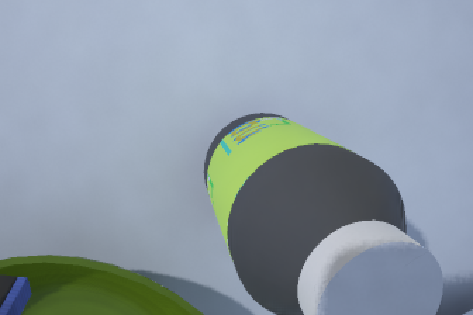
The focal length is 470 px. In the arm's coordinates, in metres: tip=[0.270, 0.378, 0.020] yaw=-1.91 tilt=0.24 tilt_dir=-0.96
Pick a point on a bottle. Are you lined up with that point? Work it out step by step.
Bottle: pixel (321, 236)
Spot straight below the gripper: (241, 223)
Error right in the picture ≈ 0.015 m
Error up in the picture ≈ 0.003 m
Picture right, in the arm's axes = (cos(yaw), sin(yaw)) = (cos(-1.91), sin(-1.91)) = (-0.333, -0.943)
Picture up, in the arm's axes = (-sin(yaw), cos(yaw)) = (0.943, -0.333)
Move = error right × picture right + error up × picture up = 0.015 × (-0.333, -0.943) + 0.003 × (0.943, -0.333) = (-0.002, -0.015) m
Goal = tip + move = (0.270, 0.378) + (-0.002, -0.015) = (0.268, 0.363) m
Length of the move = √((-0.002)² + (-0.015)²) = 0.015 m
Lined up (within 0.02 m)? 0.015 < 0.02, so yes
